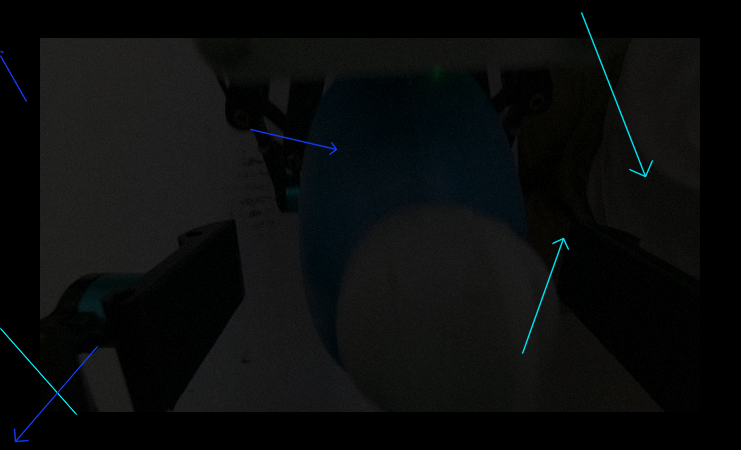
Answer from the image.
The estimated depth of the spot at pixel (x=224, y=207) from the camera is 11.8 inches.
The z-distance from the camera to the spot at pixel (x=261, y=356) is 12.1 inches.
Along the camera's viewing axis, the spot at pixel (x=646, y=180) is 13.2 inches out.
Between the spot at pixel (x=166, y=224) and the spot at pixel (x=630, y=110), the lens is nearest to the spot at pixel (x=166, y=224).
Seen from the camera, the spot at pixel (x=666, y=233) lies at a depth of 13.2 inches.
